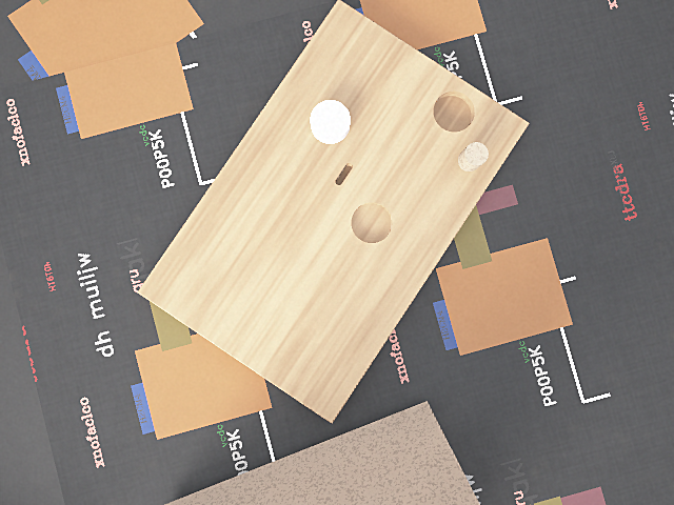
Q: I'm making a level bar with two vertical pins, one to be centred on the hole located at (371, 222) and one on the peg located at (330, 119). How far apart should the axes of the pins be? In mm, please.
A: Around 59 millimeters
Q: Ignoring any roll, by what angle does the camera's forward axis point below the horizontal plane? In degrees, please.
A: Around 87 degrees
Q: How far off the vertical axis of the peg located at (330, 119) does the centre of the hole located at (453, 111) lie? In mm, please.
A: Around 69 millimeters
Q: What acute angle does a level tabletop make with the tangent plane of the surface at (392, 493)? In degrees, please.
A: Around 63 degrees
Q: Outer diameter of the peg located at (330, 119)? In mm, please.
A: Around 22 millimeters
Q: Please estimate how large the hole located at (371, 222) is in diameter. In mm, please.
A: Around 22 millimeters
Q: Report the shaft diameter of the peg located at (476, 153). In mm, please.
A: Around 12 millimeters
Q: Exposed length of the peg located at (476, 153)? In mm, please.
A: Around 16 millimeters
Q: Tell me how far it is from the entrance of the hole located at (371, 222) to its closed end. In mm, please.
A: Around 4 millimeters
